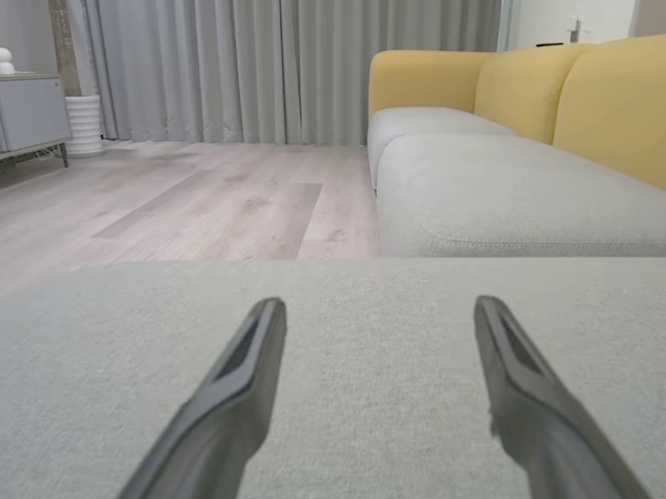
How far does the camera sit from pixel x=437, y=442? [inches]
Around 9.5 inches
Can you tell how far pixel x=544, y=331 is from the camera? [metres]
Around 0.331 metres
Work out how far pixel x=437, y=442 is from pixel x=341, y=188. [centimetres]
Around 219.8 centimetres
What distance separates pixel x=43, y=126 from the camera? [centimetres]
Around 265.5 centimetres
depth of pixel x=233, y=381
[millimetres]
Around 81 millimetres
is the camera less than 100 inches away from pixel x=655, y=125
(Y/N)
Y
